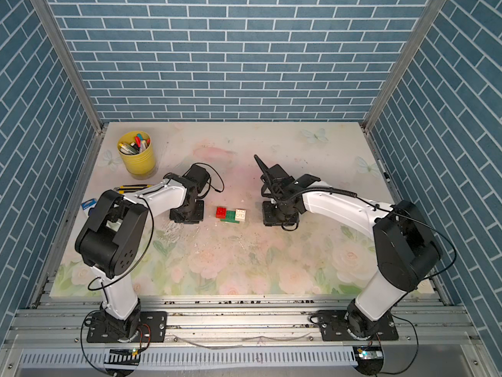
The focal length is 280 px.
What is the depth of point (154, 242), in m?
0.902
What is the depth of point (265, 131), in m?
1.223
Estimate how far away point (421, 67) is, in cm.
95.6
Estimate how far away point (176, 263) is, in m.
0.863
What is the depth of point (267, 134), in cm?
120.9
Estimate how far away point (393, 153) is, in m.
1.112
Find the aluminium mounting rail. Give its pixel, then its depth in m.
(206, 335), 0.745 m
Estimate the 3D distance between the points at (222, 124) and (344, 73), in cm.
52.8
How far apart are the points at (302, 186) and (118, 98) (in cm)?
85.0
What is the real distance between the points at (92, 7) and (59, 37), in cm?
16.5
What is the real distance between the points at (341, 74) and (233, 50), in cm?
42.6
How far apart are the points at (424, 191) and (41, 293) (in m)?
1.237
